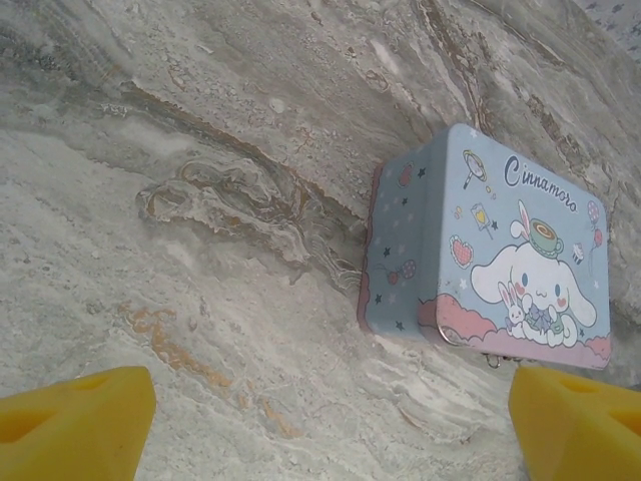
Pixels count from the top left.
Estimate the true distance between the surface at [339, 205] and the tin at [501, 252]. Straight line: 10.7 centimetres.
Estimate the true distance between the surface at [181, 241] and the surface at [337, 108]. Straight line: 14.5 centimetres.
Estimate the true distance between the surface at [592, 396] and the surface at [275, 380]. Straight line: 18.3 centimetres.
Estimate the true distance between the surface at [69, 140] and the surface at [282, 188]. Straight line: 11.7 centimetres.
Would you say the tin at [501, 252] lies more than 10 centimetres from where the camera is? Yes.
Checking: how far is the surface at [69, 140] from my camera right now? 19.4 centimetres, roughly.
